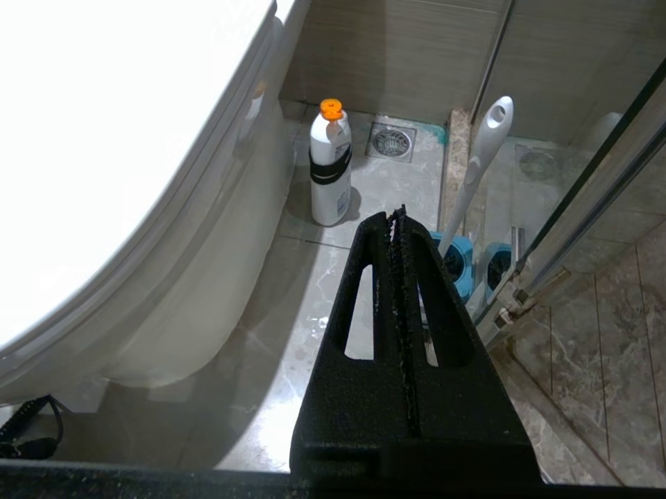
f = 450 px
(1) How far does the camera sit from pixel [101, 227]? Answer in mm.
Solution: Roughly 342 mm
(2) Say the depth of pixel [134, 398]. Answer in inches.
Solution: Roughly 27.7 in
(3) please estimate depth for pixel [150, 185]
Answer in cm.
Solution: Roughly 36.3 cm
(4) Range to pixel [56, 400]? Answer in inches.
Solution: Roughly 27.4 in
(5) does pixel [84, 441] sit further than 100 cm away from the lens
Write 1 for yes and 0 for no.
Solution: 0
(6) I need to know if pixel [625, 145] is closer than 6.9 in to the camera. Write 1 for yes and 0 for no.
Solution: 0
